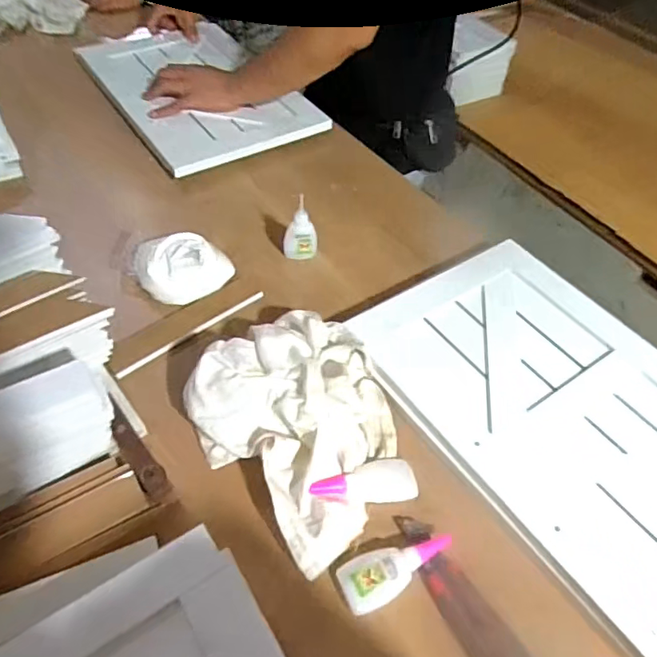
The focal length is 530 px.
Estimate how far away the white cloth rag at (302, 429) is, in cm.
51.1
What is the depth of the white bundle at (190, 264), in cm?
64.0
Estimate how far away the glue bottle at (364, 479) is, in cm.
49.2
